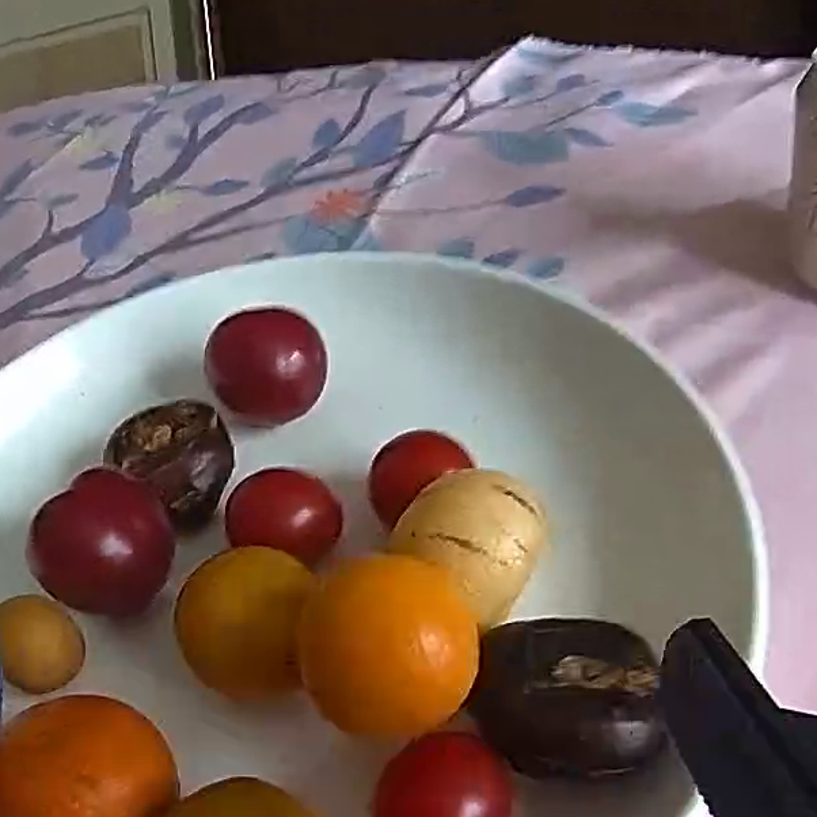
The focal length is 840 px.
In this photo, with respect to the white plate near (467,350), does the dark fruit near (263,363) appear left or right? -> Left
Is the dark fruit near (263,363) too wide to go between the gripper's fingers at their full opening of 2 cm? -> Yes
